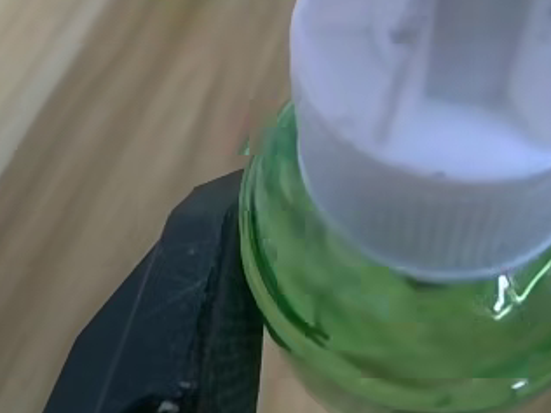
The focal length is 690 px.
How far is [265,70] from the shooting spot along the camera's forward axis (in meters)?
0.304

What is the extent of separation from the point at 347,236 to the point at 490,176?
0.016 meters

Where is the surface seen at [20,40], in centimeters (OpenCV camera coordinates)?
(-10.8, -7.1, 30.0)

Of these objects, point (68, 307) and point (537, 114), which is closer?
point (537, 114)

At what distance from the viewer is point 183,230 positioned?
7.5cm

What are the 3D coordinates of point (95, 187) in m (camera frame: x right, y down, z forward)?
(-0.067, -0.008, 0.267)

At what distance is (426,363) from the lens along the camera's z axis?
6.5cm

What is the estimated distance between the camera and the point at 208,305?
2.60 inches

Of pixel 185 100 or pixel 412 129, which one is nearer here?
pixel 412 129

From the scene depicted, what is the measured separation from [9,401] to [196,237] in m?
0.179

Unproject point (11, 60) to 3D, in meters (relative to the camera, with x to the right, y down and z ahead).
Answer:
(-0.109, -0.061, 0.294)

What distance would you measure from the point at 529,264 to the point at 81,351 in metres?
0.042

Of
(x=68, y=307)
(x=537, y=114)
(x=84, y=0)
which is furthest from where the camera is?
(x=84, y=0)

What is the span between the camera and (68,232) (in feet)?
0.844

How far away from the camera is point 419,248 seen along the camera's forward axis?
0.196 feet

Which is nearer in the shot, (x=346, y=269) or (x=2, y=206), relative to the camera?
(x=346, y=269)

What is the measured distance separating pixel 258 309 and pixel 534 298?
0.099 feet

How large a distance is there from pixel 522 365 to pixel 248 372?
0.092 feet

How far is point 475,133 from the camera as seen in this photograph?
54 millimetres

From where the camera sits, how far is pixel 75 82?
29.1cm

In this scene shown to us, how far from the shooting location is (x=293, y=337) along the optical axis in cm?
6.9

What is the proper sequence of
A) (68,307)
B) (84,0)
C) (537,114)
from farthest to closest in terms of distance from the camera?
(84,0)
(68,307)
(537,114)
